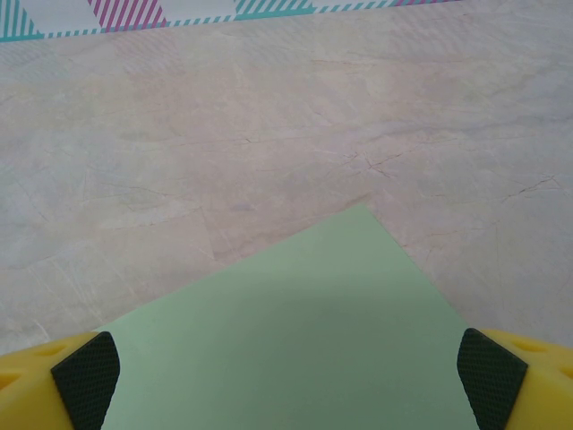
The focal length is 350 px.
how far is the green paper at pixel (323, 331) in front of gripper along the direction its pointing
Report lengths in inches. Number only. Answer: 2.1
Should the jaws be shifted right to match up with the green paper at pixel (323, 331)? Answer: Yes
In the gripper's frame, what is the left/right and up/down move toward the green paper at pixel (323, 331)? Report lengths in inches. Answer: right 0.7, down 1.8
